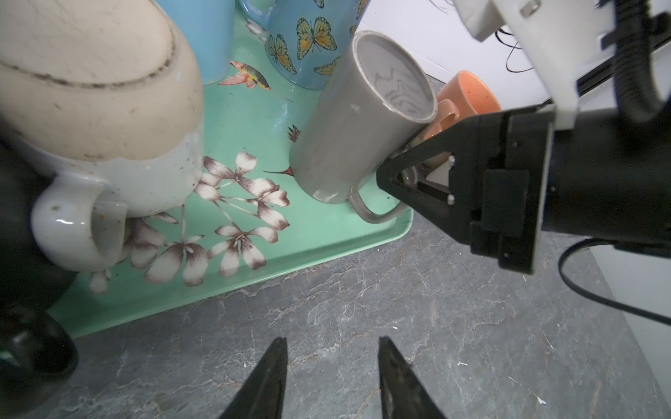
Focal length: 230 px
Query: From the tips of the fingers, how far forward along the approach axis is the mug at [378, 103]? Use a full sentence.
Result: The forward distance from the fingertips along the tool axis to the mug at [378, 103] is 9.5cm.
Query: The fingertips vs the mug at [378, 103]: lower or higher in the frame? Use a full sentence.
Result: In the frame, the fingertips appear lower than the mug at [378, 103].
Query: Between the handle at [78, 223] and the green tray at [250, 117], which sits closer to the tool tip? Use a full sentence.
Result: Of the handle at [78, 223] and the green tray, the one the claw is nearest to is the handle.
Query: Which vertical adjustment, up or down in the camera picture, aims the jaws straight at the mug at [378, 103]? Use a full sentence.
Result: In the wrist camera image, pointing straight at the mug at [378, 103] requires the gripper to move up.
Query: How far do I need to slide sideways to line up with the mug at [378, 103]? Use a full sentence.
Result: Measured sideways from the fingers, the position of the mug at [378, 103] is 3.0cm right.
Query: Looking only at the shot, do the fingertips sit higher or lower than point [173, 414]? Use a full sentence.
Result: The fingertips are higher in the shot.
